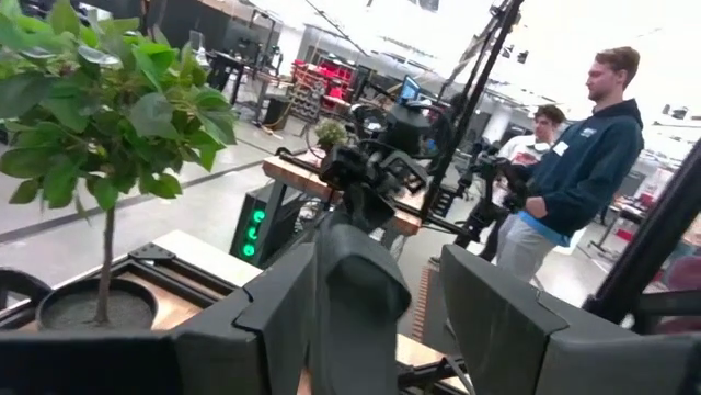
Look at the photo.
> depth from camera for pixel (520,347)
(Unit: centimeters) Just the number.
7
> How far does pixel (22,283) lie from the point of view of this shot, in centimeters? Just the number.
50
> Could you work out the distance between pixel (244,308) and pixel (22,283), in centimeters? Just the number.
63
> What's the camera depth reading for pixel (47,225), in centimeters? Just the number.
207
> How far does pixel (502,302) sit from pixel (520,347), in centimeters? Just the number.
1
> Need the farther of pixel (244,308) and pixel (37,89) from the camera.
pixel (37,89)
